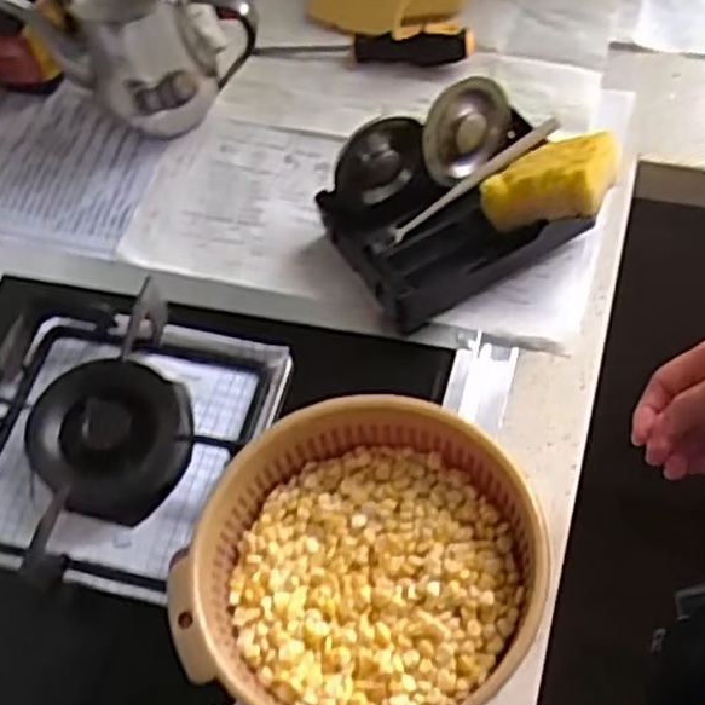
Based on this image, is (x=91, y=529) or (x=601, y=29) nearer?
(x=91, y=529)

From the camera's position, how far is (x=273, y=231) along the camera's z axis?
2.464 feet

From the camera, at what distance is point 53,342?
703 mm

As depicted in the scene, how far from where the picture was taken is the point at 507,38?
837 mm

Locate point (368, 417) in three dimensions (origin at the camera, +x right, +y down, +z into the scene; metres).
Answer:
(0.010, 0.042, 0.571)

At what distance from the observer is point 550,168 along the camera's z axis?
2.152 ft

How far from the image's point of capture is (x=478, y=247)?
27.93 inches

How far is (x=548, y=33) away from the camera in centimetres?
84.9

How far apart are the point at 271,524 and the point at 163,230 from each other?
0.968 feet

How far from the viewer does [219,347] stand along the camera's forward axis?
0.682 meters

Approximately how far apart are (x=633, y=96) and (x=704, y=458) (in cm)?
38.7

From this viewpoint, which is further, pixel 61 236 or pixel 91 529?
pixel 61 236

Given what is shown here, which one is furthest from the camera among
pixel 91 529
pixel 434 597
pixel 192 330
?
pixel 192 330

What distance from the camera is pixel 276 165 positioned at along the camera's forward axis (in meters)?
0.793

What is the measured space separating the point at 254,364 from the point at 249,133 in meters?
0.241

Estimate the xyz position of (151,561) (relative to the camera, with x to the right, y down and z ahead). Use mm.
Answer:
(-135, 141, 600)

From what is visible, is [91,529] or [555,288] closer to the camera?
[91,529]

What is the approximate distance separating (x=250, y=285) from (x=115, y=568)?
9.66 inches

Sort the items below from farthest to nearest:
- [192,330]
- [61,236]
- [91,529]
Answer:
[61,236]
[192,330]
[91,529]

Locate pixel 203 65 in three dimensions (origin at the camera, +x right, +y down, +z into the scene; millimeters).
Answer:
(-123, -236, 786)

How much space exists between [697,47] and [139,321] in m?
0.554

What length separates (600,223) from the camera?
70.9 centimetres

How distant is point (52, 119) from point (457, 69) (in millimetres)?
365
